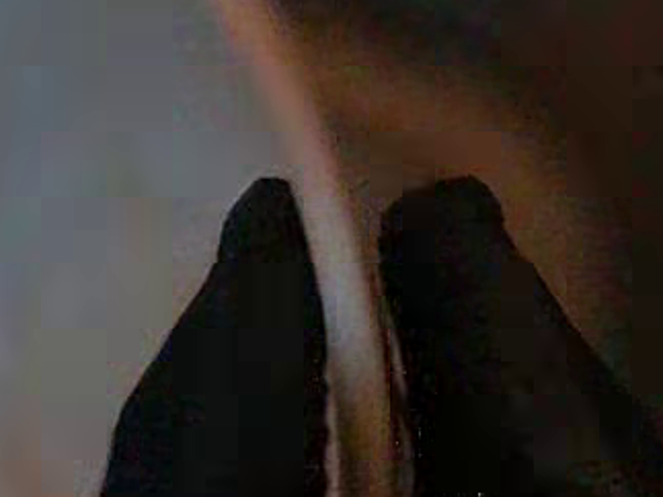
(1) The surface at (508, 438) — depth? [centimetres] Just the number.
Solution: 6.3
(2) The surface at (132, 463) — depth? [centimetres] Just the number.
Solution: 6.3
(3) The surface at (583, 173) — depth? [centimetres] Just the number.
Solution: 29.7
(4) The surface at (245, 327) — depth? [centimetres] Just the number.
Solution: 6.9
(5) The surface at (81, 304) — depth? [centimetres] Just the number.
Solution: 14.0
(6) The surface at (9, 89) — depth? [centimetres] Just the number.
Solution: 13.3
